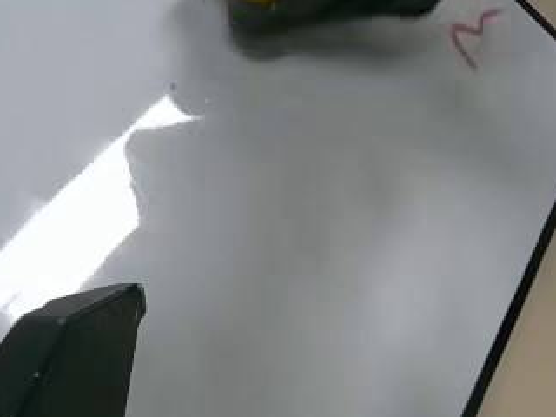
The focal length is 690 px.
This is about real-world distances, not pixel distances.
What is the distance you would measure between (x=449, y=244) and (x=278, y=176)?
0.195ft

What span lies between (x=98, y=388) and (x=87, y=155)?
102mm

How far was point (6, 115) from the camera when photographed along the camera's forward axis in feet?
0.56

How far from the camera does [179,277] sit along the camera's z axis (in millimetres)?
173

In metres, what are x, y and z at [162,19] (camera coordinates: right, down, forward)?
(-0.033, -0.054, 0.203)

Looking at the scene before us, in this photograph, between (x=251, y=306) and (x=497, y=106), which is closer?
(x=251, y=306)

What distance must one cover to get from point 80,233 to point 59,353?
0.319 ft

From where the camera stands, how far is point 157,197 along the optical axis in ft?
0.59

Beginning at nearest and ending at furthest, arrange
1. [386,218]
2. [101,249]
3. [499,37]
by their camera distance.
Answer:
[101,249] → [386,218] → [499,37]

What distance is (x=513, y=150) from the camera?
242mm

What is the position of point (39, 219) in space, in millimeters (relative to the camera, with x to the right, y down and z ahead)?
(-56, 3, 164)

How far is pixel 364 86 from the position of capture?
223mm

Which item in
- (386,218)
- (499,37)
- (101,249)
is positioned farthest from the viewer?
(499,37)

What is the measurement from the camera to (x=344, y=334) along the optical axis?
18.6cm

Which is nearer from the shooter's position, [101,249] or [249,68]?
[101,249]

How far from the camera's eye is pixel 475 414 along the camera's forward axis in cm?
19.4

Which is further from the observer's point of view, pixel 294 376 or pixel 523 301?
pixel 523 301

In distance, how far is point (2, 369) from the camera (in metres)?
0.07

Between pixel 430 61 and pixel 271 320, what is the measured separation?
0.12 metres

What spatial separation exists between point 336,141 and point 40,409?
0.504ft

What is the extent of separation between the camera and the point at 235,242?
0.18m

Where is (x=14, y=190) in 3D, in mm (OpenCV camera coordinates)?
(-62, -4, 165)

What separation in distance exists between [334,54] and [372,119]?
2.5 cm
